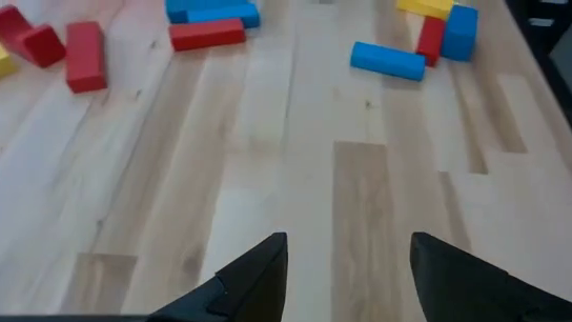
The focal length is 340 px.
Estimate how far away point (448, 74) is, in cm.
35.9
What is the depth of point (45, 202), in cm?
24.5
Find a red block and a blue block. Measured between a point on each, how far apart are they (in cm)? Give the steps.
Red block: pixel (192, 36), depth ≈ 34.4 cm
Blue block: pixel (389, 61), depth ≈ 33.9 cm
Difference across the image ≈ 20.0 cm
Depth difference = 34.4 − 33.9 = 0.5 cm
Straight-line distance = √(difference across the image² + depth difference²) = √(20.0² + 0.5²) = 20.0 cm
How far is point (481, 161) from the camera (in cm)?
29.5
